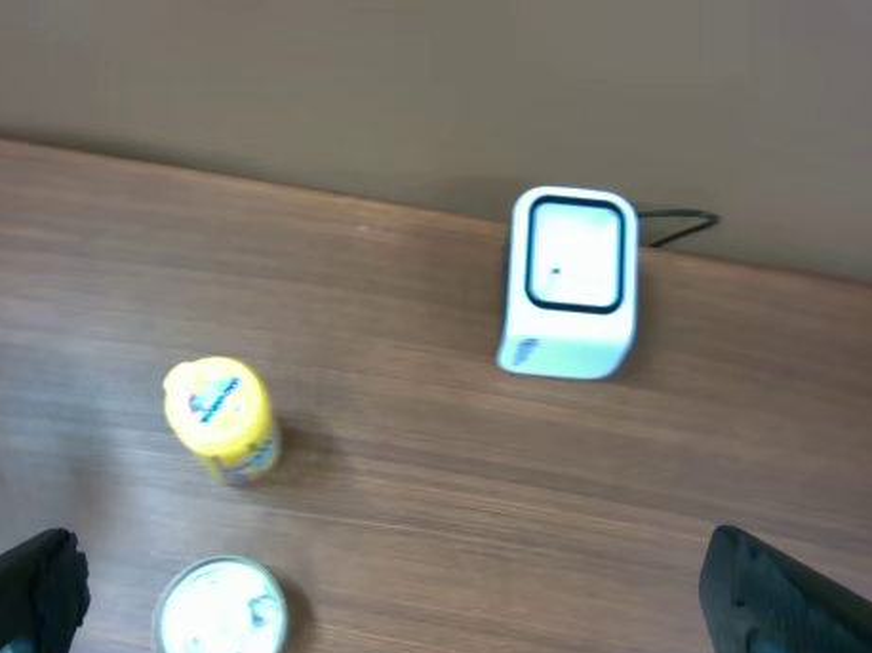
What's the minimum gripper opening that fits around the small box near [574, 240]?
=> 9.2 centimeters
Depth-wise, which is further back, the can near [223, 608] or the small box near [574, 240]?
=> The small box is the farther one.
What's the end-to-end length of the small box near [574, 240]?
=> That's around 13.8 centimeters.
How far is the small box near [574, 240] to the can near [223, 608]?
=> Roughly 33.3 centimeters in a straight line.
